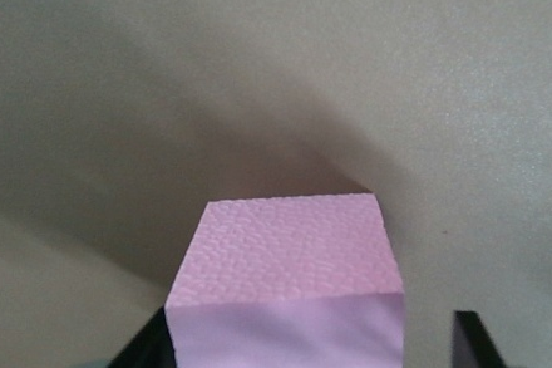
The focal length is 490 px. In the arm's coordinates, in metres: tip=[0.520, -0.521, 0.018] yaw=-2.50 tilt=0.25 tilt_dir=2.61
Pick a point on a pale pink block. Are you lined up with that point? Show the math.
Pale pink block: pixel (286, 304)
Where the gripper would land: (319, 337)
Offset right in the picture: about -0.007 m
Offset up in the picture: about 0.044 m
Picture right, in the arm's axes = (cos(yaw), sin(yaw)) = (cos(-2.50), sin(-2.50)) = (-0.801, -0.598)
Picture up, in the arm's axes = (-sin(yaw), cos(yaw)) = (0.598, -0.801)
Move = offset right * picture right + offset up * picture up = -0.007 * (-0.801, -0.598) + 0.044 * (0.598, -0.801) = (0.032, -0.031) m
Target = tip + move = (0.520, -0.521) + (0.032, -0.031) = (0.552, -0.552) m
Distance to move = sqrt(0.032^2 + (-0.031)^2) = 0.045 m
Lined up (within 0.02 m)? 0.045 >= 0.02, so no
